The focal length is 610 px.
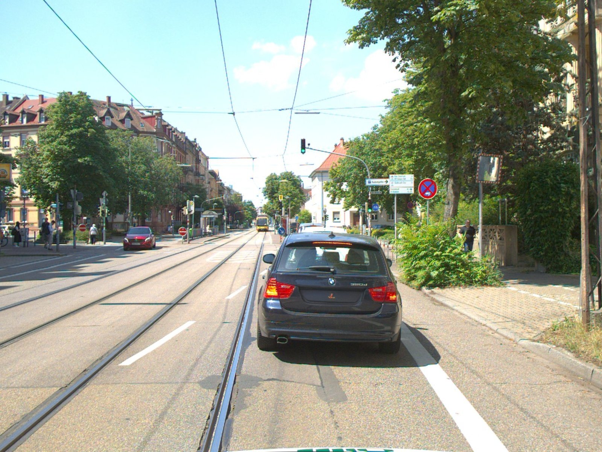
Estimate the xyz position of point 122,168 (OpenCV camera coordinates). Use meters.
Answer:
(-18.69, -5.78, 64.13)

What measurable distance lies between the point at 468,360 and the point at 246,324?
12.0 feet

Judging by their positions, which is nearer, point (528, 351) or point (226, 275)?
point (528, 351)

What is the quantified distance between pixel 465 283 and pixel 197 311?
25.1 ft

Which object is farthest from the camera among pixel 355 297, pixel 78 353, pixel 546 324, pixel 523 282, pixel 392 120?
pixel 392 120

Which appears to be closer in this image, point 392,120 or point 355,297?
point 355,297

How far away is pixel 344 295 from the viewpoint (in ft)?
22.3

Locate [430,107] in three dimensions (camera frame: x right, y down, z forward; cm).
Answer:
(348, -300, 1616)

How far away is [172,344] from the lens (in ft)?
25.9

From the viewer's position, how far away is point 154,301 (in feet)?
40.5

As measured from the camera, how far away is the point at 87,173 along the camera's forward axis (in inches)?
2240

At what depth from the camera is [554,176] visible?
17761mm

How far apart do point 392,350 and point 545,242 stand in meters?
12.4

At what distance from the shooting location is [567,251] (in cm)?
1802

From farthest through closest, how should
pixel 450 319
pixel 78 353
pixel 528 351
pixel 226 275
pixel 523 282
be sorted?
pixel 226 275
pixel 523 282
pixel 450 319
pixel 528 351
pixel 78 353

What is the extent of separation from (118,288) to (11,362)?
8.18m

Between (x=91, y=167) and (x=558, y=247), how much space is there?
47911mm

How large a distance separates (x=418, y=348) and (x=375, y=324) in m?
1.42

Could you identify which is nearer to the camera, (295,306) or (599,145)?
(295,306)

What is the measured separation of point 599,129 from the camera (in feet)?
26.8

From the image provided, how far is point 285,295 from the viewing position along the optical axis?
6752mm

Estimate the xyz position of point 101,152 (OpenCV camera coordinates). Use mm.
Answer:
(-18874, -6650, 57944)

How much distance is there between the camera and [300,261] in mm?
6887
